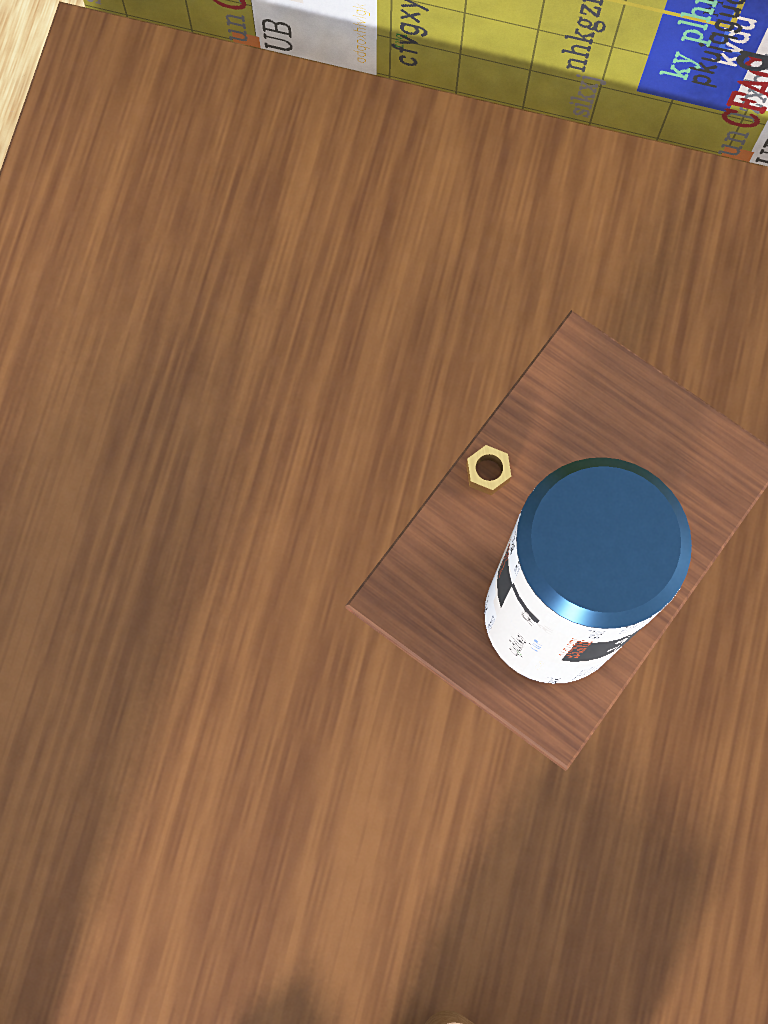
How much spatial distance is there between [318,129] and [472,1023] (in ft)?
1.73

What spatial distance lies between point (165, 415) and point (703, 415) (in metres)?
0.37

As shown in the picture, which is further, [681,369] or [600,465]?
[681,369]

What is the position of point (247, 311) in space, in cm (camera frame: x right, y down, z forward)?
(-8.1, -11.9, 87.1)

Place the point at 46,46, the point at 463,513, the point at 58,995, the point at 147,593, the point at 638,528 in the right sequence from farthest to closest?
the point at 46,46, the point at 147,593, the point at 58,995, the point at 463,513, the point at 638,528

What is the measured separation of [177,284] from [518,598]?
0.47 meters

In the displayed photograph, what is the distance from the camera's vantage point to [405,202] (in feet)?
2.92

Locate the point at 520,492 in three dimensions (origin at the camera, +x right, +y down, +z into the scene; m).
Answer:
(0.054, -0.008, 0.581)

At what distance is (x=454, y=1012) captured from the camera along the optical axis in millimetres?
769

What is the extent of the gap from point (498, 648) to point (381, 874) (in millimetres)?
284

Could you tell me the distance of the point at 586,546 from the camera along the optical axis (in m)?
0.44

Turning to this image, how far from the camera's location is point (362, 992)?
0.78 meters

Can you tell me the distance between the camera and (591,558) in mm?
438

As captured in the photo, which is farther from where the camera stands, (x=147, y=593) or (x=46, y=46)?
(x=46, y=46)

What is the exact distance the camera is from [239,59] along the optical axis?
0.91m

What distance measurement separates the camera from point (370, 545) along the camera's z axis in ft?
2.75

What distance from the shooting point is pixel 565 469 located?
17.59 inches
